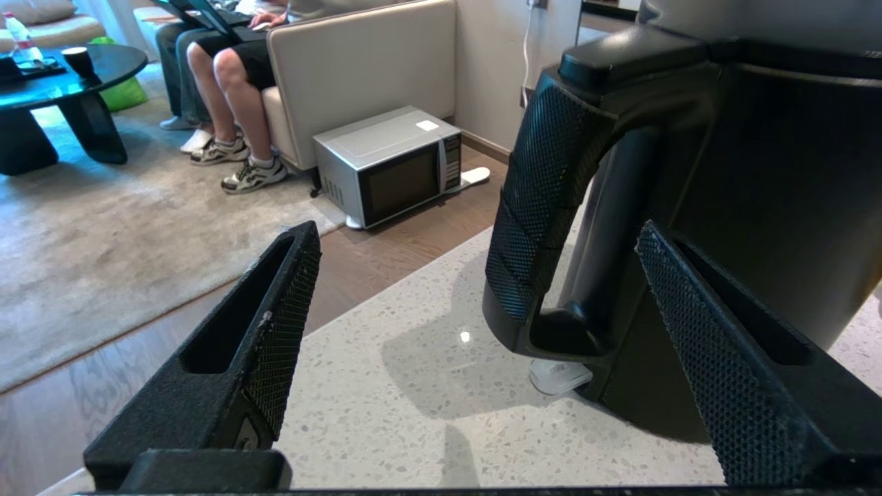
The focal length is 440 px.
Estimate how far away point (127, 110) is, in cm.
249.2
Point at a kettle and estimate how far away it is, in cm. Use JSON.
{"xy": [708, 111], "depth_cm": 13.8}
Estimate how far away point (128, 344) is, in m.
1.26
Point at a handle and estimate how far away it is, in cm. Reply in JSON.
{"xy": [617, 90], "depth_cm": 12.4}
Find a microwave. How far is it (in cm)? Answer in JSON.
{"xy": [387, 157], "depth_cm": 153.6}
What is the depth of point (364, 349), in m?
0.26
